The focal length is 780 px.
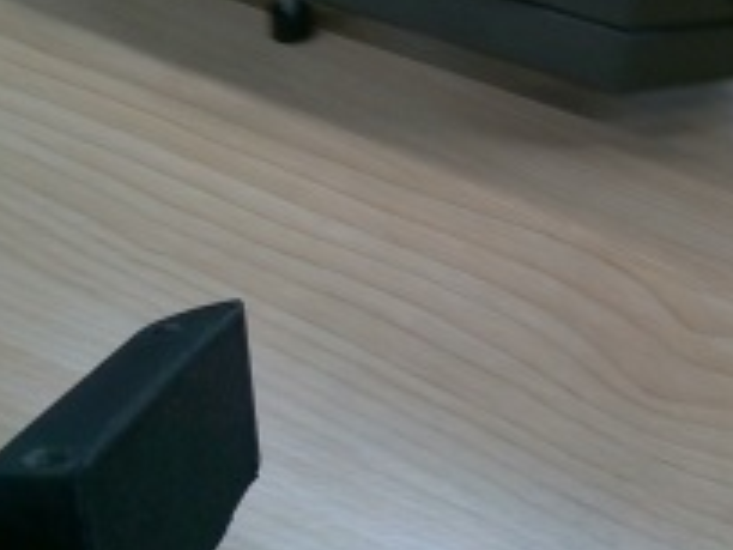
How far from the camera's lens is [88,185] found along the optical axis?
0.24 metres

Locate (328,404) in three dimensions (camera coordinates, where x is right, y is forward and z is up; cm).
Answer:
(-0.8, 18.7, -3.0)

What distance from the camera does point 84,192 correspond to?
24.3cm

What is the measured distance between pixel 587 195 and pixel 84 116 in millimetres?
162

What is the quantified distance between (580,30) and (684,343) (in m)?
0.10

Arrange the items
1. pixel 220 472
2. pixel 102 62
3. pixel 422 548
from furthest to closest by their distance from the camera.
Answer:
1. pixel 102 62
2. pixel 422 548
3. pixel 220 472

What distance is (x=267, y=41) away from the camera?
295mm

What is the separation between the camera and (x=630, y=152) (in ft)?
0.80

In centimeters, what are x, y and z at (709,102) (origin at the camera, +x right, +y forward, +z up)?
(12.1, 26.1, 6.1)

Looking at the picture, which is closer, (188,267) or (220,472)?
(220,472)

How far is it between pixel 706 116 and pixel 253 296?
0.16 m

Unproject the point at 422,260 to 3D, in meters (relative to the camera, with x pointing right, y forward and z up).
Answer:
(0.016, 0.217, 0.004)

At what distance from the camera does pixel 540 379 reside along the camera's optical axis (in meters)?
0.19

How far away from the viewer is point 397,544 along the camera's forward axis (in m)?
0.16

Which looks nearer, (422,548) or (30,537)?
(30,537)

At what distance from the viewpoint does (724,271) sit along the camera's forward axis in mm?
208

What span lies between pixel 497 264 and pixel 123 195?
0.11m

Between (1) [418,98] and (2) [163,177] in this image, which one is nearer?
(2) [163,177]

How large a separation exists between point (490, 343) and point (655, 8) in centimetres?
10.6

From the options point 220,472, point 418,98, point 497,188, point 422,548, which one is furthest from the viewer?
point 418,98

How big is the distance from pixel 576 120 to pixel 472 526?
14.9 cm

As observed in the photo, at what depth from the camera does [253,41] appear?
29.5 cm

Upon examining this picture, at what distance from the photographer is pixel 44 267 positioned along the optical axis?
0.731 feet
